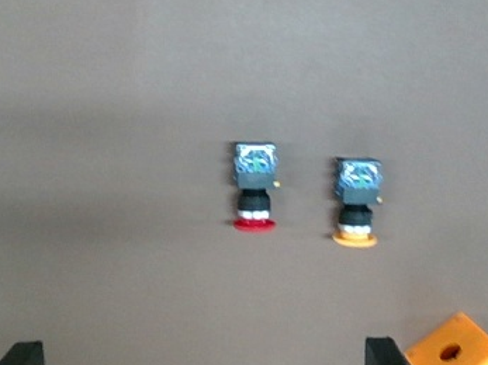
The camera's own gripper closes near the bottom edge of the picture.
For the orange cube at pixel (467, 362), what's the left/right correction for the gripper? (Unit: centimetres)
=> right: 21.1
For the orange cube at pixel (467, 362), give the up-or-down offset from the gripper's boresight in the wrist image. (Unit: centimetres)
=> down: 16.0
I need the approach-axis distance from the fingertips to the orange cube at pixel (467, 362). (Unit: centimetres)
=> 28.9
